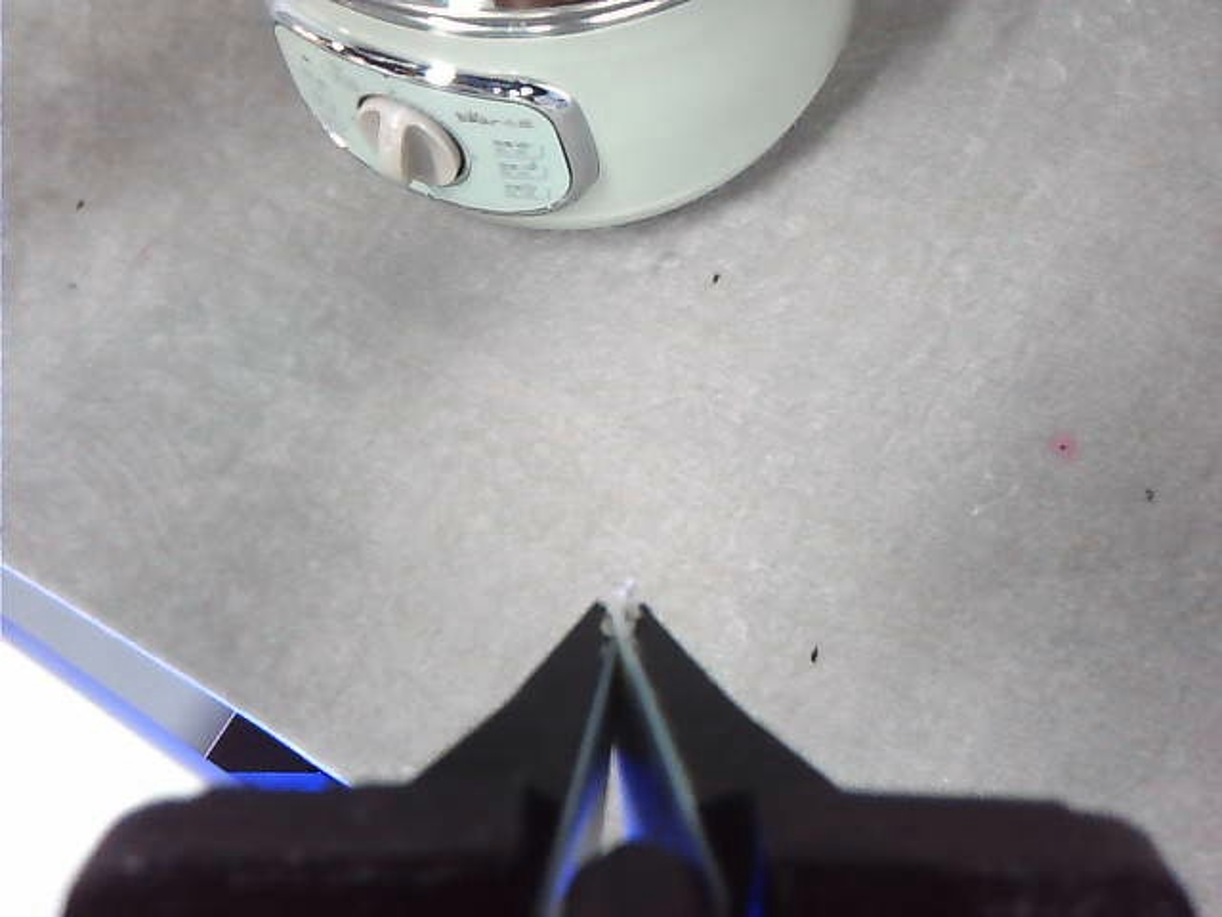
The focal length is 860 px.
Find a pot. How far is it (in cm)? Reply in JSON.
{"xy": [652, 113], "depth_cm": 29.9}
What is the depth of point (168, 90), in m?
0.421
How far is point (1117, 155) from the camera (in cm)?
38.0
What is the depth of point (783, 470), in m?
0.357
